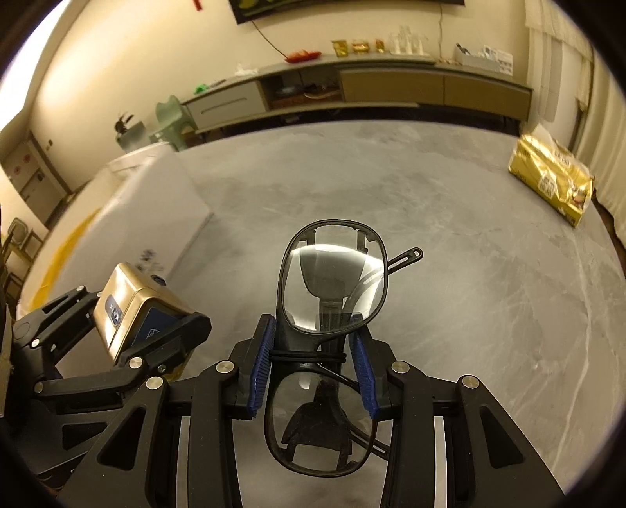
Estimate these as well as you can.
What distance separates the long low cabinet @ <352, 90> from the camera? -> Estimated at 108.2cm.
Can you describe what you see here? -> A black gripper holds a pair of glasses above a grey marbled tabletop, with a shiny packet on the table and a long low cabinet against the wall behind.
Would you say point <403, 250> is behind point <183, 117>, depth-wise, from the camera's view? (yes/no) -> no
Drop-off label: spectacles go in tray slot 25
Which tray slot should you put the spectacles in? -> Slot 25
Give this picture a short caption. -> Gripper holding eyewear over a table
Which of the two, the white box @ <129, 219> or point <363, 279>, is further from the camera? -> The white box @ <129, 219> is further away.
what depth is point <301, 388> at -> About 9.5cm from the camera.
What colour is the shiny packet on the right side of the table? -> Gold
